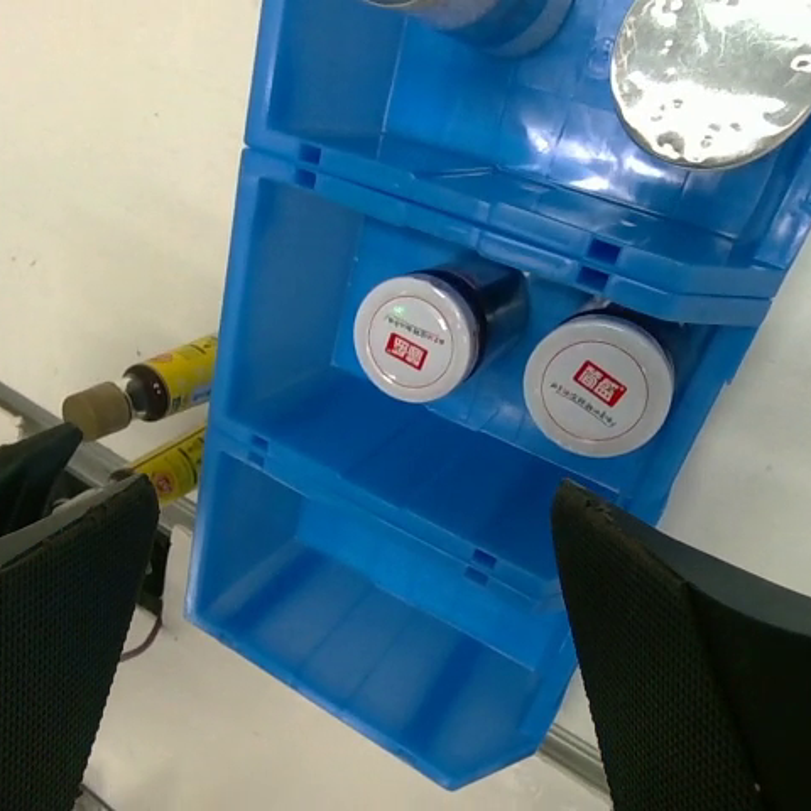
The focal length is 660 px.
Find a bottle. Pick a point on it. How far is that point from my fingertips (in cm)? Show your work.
Where the fingertips would meet: at (352, 489), depth ≈ 14.9 cm
Bottle: at (168, 384), depth ≈ 39.7 cm
Ahead = object depth - fingertip depth = 39.7 - 14.9 = 24.8 cm
Right of the fingertips ≈ -12.1 cm
Down from the fingertips ≈ -3.5 cm
Distance = sqrt(ahead^2 + right^2 + down^2) = sqrt(24.8^2 + (-12.1)^2 + (-3.5)^2) = 27.8 cm
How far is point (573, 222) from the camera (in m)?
0.259
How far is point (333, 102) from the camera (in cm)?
32.8
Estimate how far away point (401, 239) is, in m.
0.400
